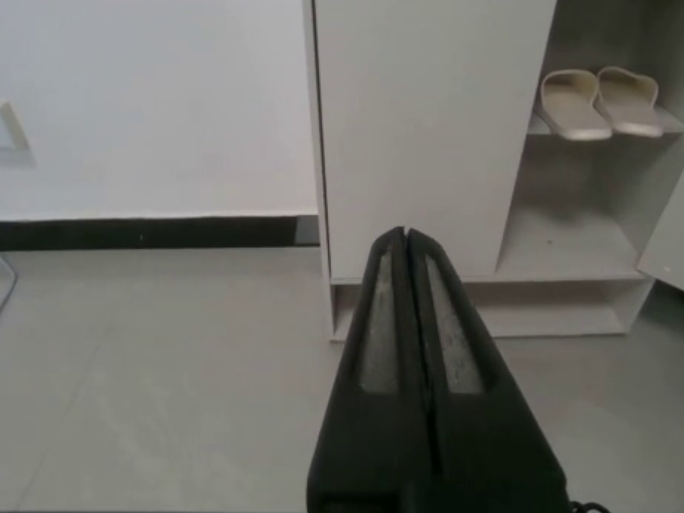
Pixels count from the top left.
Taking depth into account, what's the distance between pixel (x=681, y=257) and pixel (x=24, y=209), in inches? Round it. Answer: 43 in
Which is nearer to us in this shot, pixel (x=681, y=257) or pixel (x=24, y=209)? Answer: pixel (x=681, y=257)
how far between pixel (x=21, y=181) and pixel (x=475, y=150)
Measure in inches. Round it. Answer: 31 in
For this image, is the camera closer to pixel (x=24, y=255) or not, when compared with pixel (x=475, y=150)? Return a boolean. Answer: false
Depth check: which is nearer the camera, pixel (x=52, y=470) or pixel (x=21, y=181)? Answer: pixel (x=52, y=470)
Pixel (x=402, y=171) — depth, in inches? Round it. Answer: 23 in
